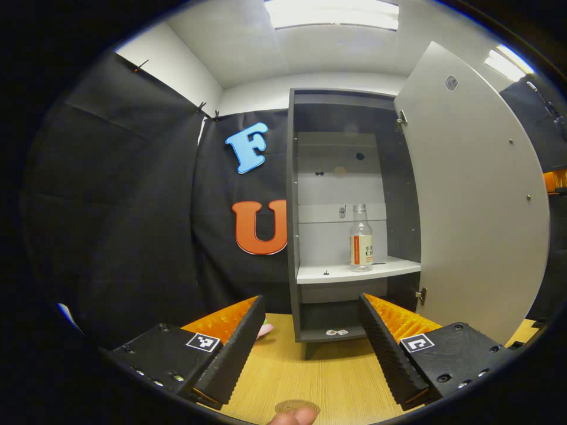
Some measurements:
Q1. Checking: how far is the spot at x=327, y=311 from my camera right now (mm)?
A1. Depth: 552 mm.

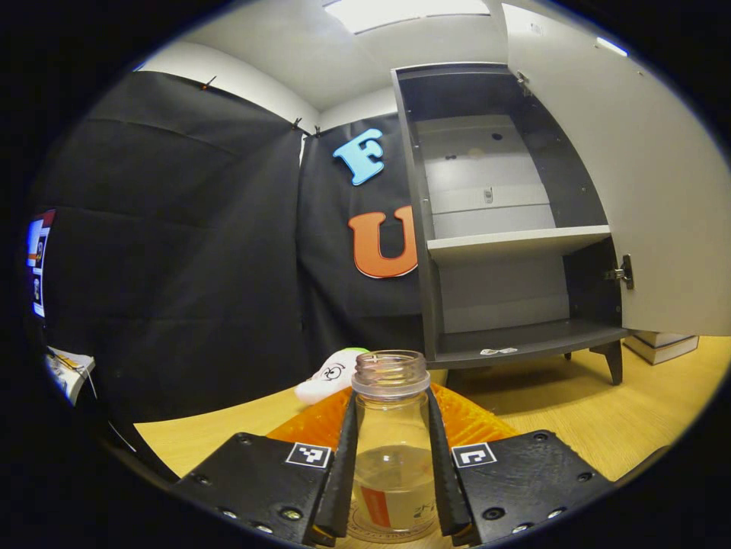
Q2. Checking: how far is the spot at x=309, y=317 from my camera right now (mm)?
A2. Depth: 1005 mm.

